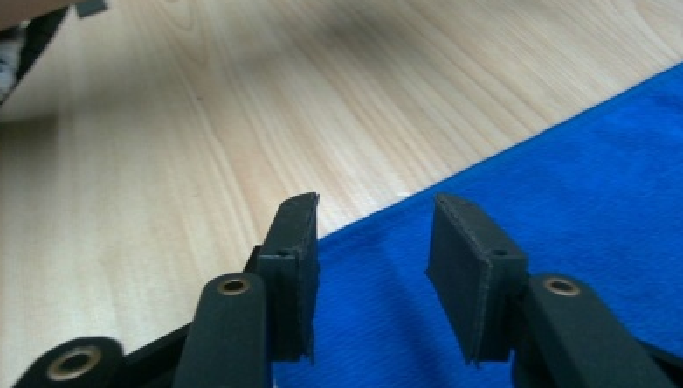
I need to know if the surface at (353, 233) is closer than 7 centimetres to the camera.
No.

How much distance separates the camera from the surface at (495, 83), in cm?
19.6 centimetres.

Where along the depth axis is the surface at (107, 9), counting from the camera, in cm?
27.2 centimetres.

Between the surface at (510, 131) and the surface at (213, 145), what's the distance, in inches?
5.7 inches.

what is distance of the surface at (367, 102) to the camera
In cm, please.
19.8 centimetres.

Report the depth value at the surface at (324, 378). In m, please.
0.129 metres.

